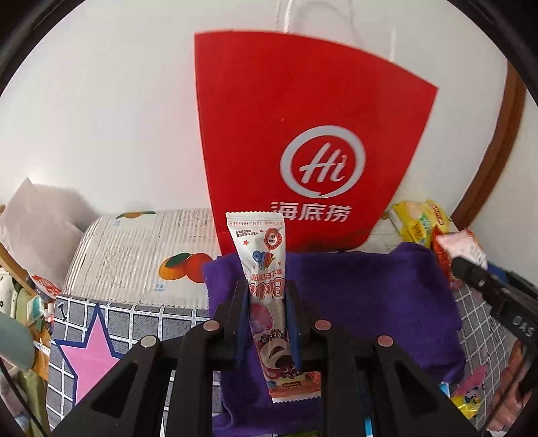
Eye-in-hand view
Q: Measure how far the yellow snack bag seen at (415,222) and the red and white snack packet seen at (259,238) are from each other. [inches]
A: Roughly 14 inches in a straight line.
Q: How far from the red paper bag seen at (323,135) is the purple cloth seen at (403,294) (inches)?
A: approx 10 inches
